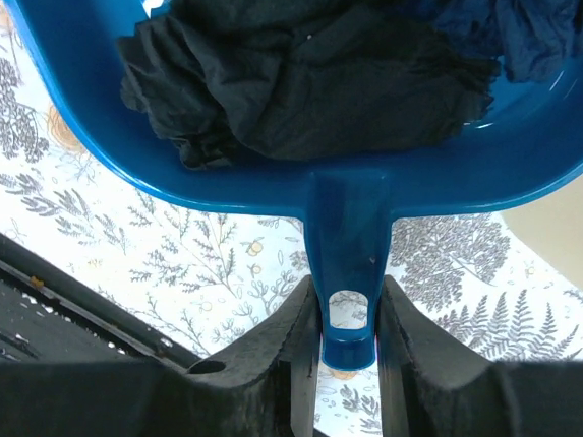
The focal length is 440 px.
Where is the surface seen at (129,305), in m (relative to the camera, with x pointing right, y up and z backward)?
(-0.135, -0.074, -0.392)

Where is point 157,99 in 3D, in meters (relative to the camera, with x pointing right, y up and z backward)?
(-0.027, 0.024, -0.095)

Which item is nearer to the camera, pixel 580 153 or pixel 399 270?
pixel 580 153

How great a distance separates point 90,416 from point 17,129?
379 mm

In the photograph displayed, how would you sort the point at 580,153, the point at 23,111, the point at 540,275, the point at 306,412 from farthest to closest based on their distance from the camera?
the point at 540,275, the point at 23,111, the point at 306,412, the point at 580,153

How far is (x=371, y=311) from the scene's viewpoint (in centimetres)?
12.6

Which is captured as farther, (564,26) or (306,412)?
(306,412)

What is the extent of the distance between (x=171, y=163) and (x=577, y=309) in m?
0.423

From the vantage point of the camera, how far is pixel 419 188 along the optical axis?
0.100 metres

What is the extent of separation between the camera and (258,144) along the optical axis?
96 millimetres

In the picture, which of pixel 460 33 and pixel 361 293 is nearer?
pixel 460 33

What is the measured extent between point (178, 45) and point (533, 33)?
7.4cm

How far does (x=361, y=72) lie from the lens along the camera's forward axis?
0.091 metres

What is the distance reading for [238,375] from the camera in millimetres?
68

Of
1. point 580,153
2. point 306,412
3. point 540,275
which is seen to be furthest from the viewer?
point 540,275

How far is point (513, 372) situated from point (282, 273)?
0.351 m

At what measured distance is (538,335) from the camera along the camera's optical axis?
1.294 ft

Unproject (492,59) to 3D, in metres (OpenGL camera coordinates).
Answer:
(0.045, 0.036, -0.094)

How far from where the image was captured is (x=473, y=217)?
364 millimetres

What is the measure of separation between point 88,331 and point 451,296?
319mm

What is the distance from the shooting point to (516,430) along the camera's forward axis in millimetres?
33

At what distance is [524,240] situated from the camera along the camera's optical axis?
0.325m
